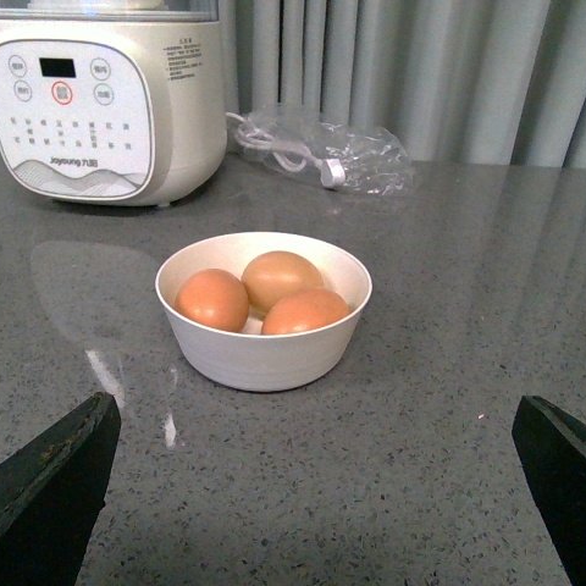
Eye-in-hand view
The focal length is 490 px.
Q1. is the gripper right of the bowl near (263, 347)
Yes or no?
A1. Yes

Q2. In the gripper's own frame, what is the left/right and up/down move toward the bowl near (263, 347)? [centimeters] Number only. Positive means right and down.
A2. -1.1, 6.3

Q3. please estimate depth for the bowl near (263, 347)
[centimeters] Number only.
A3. 22.7

